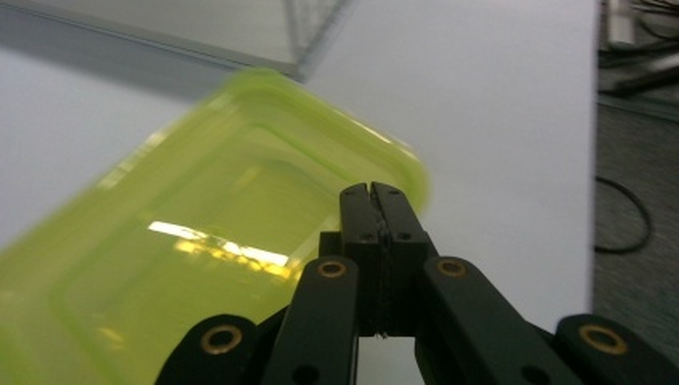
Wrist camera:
In terms of depth, which comes first from the camera: the point at (34, 53) or the point at (625, 20)?
the point at (34, 53)
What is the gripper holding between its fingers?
Nothing, its fingers are closed.
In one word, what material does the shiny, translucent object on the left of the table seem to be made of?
Plastic
Depth of the point at (157, 106) from the viewer? (Unit: inches)
8.9 in
Estimate how far from the lens the rectangular yellow-green container at (200, 249) is. (Unit: inches)
7.0 in
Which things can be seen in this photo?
A black gripper, a yellow-green container, a clear see-through object, a white table, and dark cables by a grey floor are in view.
depth of the point at (445, 151)
(Unit: inches)
8.4 in
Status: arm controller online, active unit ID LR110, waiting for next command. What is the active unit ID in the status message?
The active unit ID is LR110.
